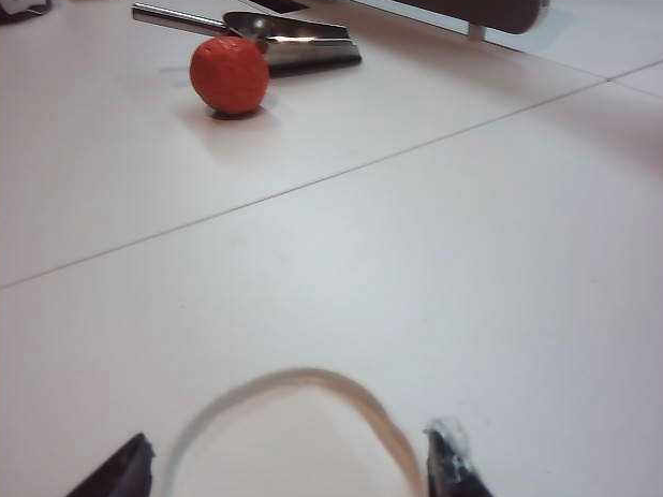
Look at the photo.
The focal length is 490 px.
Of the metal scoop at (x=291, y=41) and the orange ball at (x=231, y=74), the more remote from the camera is the metal scoop.
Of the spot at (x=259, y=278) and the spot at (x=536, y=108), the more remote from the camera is the spot at (x=536, y=108).
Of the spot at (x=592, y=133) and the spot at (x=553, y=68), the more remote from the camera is the spot at (x=553, y=68).
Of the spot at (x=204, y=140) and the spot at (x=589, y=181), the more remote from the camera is the spot at (x=204, y=140).
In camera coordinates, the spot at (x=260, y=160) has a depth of 0.415 metres.
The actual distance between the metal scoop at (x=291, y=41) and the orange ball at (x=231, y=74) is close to 0.143 metres.
